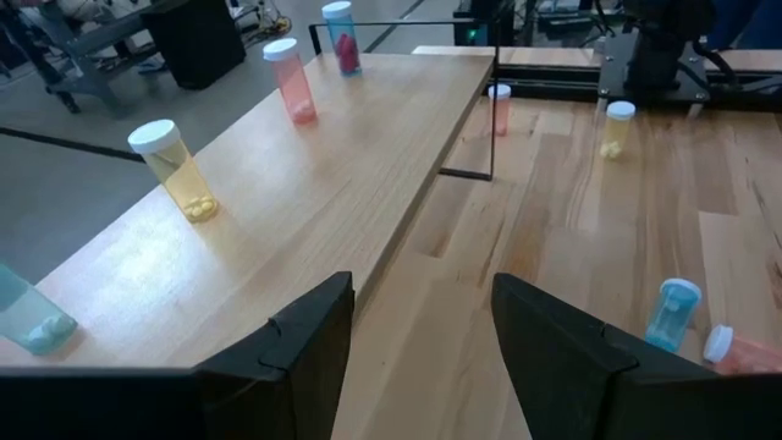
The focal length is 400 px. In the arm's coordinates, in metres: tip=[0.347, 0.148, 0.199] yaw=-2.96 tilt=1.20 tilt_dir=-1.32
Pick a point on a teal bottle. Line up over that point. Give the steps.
Teal bottle: pixel (25, 311)
Spot straight below the gripper: below the picture
Error right in the picture ≈ -0.196 m
Error up in the picture ≈ 0.042 m
Picture right, in the arm's axes = (cos(yaw), sin(yaw)) = (cos(-2.96), sin(-2.96)) = (-0.984, -0.181)
Picture up, in the arm's axes = (-sin(yaw), cos(yaw)) = (0.181, -0.984)
Move = error right × picture right + error up × picture up = -0.196 × (-0.984, -0.181) + 0.042 × (0.181, -0.984) = (0.200, -0.006) m
Target = tip + move = (0.347, 0.148) + (0.200, -0.006) = (0.547, 0.142) m
Length of the move = √(0.200² + (-0.006)²) = 0.200 m
Lined up before the move (within 0.02 m)? 0.200 ≥ 0.02, so no
